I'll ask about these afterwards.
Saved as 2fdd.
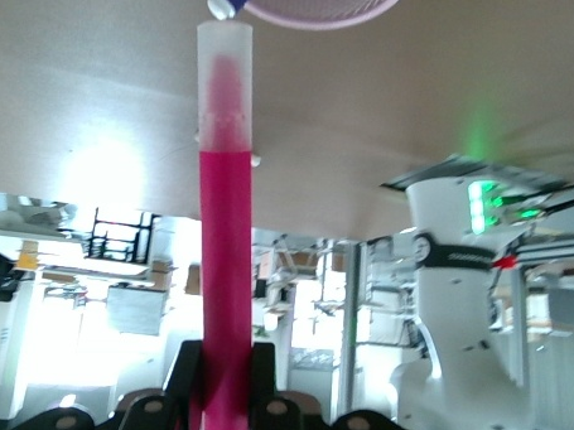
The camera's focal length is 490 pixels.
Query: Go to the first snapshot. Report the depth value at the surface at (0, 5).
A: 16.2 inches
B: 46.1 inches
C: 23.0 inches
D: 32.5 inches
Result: A
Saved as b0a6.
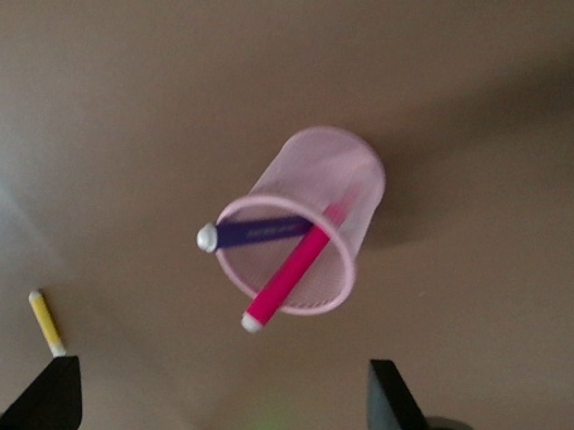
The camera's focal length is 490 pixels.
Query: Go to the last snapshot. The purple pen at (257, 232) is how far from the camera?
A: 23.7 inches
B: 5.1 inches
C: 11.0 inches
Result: C
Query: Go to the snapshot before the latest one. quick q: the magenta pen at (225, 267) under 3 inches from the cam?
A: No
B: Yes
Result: A
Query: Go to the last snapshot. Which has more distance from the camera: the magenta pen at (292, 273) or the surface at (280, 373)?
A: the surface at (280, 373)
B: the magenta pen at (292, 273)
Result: A
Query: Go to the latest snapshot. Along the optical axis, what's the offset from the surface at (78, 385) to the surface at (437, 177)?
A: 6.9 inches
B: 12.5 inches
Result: A
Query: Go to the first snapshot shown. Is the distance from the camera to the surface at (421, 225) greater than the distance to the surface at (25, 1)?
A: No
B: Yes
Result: B
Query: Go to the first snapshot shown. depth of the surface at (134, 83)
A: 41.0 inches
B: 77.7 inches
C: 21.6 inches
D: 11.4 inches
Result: C
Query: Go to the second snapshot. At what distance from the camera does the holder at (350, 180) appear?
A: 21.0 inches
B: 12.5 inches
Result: B
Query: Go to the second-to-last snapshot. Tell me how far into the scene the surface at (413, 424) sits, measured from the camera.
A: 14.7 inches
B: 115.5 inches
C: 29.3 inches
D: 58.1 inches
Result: C
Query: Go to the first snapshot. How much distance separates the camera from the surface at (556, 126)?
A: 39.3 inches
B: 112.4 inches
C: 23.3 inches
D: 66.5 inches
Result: C
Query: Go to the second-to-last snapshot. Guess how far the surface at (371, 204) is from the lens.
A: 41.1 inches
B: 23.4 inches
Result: A
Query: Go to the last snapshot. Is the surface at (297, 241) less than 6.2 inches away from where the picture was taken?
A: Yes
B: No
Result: B
